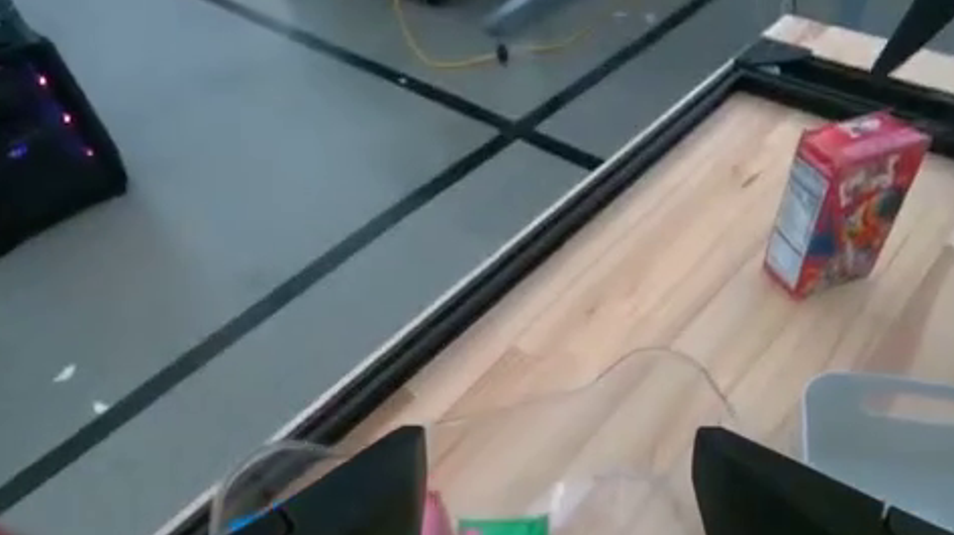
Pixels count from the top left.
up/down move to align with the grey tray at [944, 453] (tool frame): down 0.130 meters
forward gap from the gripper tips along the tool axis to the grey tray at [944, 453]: 0.236 meters
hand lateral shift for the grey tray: right 0.243 meters
